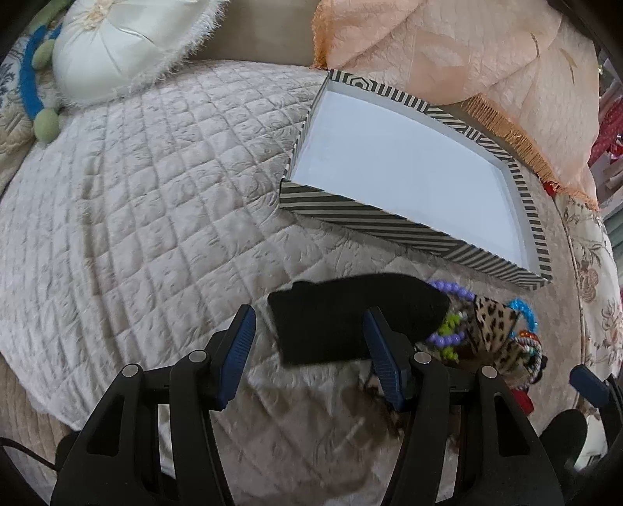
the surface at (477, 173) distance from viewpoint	0.268 metres
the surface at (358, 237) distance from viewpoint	0.190 metres
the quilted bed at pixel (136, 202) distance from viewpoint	0.171 metres
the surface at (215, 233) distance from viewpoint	0.172 metres
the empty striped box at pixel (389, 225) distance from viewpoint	0.171 metres
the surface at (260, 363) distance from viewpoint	0.137 metres
